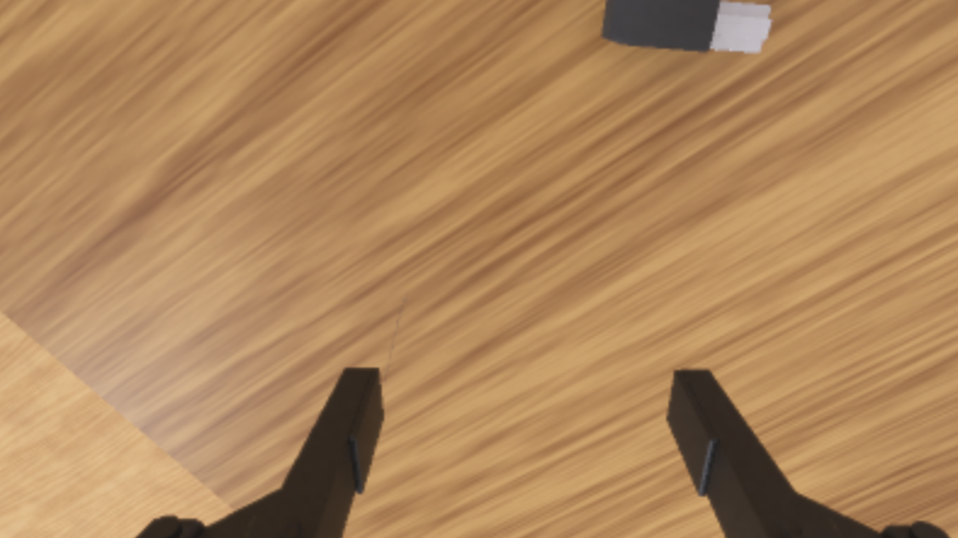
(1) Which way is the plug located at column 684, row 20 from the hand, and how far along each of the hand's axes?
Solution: right by 43 millimetres, up by 73 millimetres, forward by 63 millimetres
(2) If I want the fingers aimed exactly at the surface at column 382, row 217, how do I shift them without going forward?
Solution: left by 43 millimetres, up by 15 millimetres
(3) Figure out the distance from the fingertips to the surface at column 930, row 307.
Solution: 167 millimetres
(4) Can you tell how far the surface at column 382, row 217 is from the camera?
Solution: 180 millimetres
